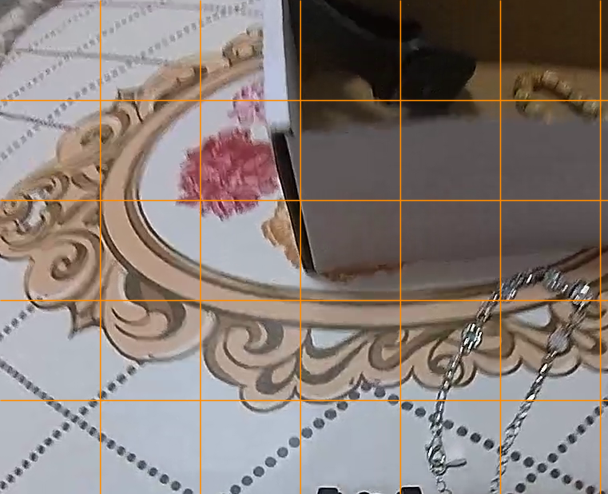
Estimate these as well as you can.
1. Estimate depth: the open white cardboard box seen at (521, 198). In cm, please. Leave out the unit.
14.1
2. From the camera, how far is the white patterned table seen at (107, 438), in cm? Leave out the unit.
15.3
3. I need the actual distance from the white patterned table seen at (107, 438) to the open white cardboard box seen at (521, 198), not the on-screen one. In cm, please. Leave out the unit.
15.9
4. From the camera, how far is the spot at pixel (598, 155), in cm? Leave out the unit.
12.2
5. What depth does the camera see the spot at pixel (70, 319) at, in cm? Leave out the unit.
18.0
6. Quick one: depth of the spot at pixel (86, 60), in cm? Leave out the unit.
27.8
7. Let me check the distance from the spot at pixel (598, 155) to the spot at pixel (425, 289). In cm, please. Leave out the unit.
7.5
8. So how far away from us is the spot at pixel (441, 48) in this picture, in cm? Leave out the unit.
17.7
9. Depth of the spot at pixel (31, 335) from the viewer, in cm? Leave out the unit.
17.9
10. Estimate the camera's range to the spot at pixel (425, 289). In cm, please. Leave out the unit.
16.6
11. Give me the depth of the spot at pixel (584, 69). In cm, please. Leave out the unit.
22.1
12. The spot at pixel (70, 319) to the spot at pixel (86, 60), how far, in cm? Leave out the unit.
18.4
